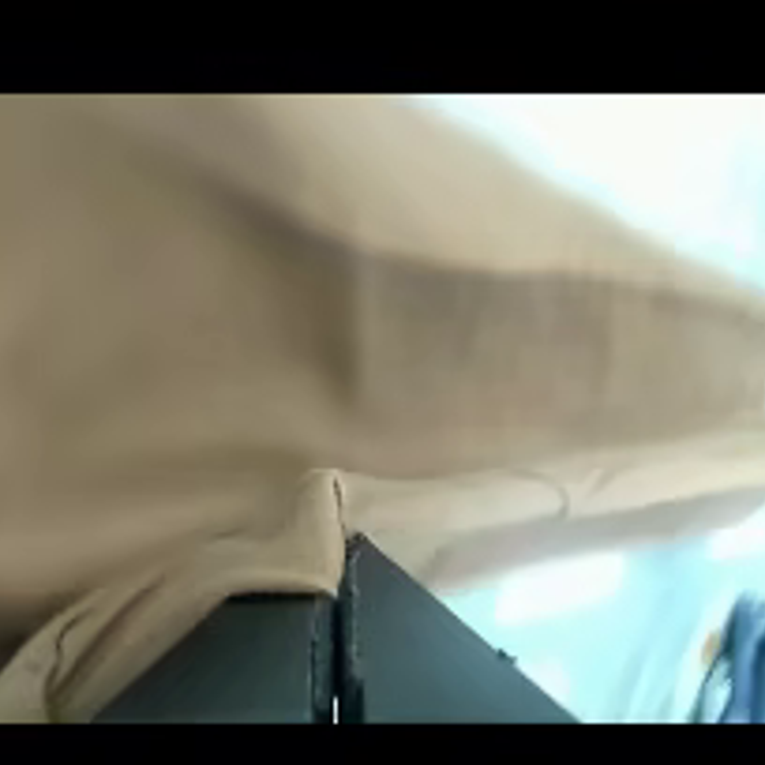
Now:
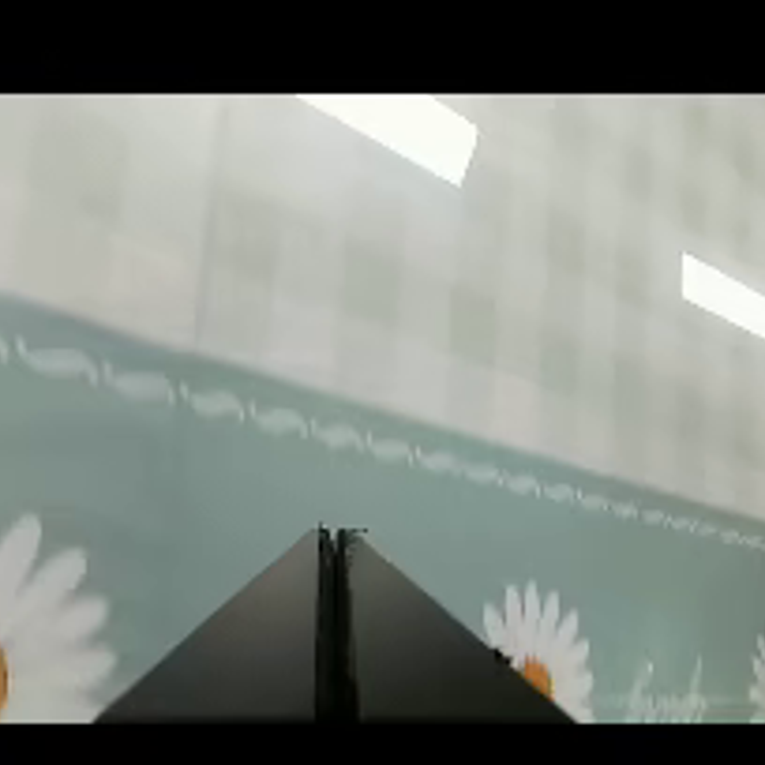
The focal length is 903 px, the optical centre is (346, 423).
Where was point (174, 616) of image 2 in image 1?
out of view
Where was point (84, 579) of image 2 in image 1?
out of view
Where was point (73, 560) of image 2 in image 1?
out of view
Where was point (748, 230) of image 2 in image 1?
out of view
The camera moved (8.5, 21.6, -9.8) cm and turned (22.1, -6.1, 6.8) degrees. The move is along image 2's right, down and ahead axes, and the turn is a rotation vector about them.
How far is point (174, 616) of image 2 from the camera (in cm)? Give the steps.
In image 1: out of view, so can't triangulate
Depth by eye ≈ 35.8 cm
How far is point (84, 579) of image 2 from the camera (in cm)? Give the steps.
In image 1: out of view, so can't triangulate
Depth by eye ≈ 33.6 cm
